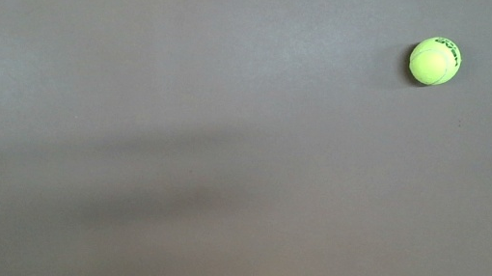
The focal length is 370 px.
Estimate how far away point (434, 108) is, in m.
0.584
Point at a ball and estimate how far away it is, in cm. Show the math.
Location: (434, 58)
Opposite edges: (435, 38), (435, 84)
Size in pixels = 84 - 38 = 46 px
Physical size ≈ 6.4 cm
Depth = focal length × physical size / size in pixels = 370 × 6.4 / 46 = 51.5 cm
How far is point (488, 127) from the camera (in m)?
0.588
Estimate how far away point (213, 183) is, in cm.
61.1
